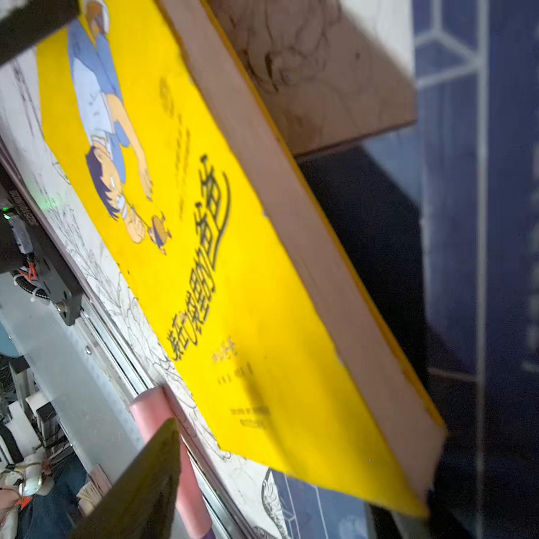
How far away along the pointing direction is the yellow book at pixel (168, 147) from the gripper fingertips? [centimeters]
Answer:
3.4
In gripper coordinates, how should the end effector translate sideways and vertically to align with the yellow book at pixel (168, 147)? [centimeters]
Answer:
left: 2.8; up: 7.6
